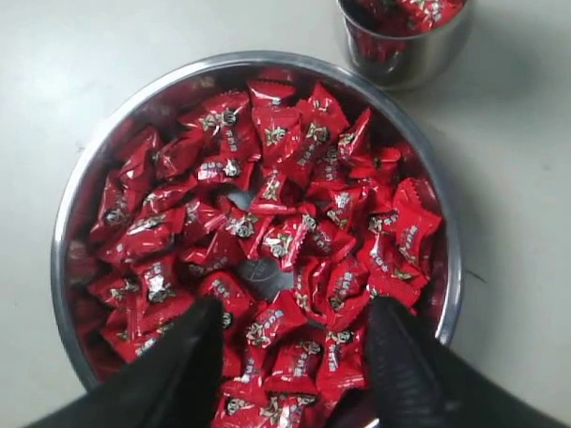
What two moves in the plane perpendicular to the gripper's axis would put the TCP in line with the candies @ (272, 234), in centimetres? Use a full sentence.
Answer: To center the candies @ (272, 234) on the tool axis, the gripper moves 1.3 cm left and 3.8 cm down.
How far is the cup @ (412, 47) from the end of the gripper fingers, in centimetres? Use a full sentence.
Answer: The gap between the jaw tips and the cup @ (412, 47) is about 15.1 cm.
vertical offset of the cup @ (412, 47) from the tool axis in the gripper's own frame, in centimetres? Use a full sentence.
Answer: The up/down offset of the cup @ (412, 47) from the tool axis, in the tool frame, is 6.5 cm up.
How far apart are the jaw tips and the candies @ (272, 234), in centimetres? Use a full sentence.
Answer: From the end effector fingertips to the candies @ (272, 234) it is 15.1 cm.
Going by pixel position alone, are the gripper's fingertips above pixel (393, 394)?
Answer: Yes.
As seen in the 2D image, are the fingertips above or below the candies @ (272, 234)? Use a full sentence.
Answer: In the 2D image, the fingertips are below the candies @ (272, 234).
